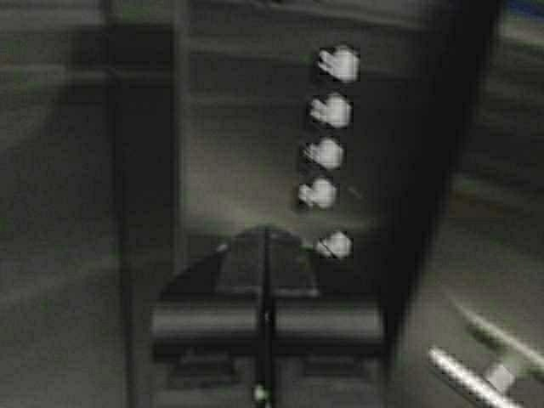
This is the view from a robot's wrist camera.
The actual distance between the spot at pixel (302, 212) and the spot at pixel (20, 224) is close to 0.22 metres.
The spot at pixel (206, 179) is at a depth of 0.38 metres.
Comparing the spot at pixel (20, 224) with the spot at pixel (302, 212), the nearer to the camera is the spot at pixel (20, 224).
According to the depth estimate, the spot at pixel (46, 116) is 0.36 metres from the camera.
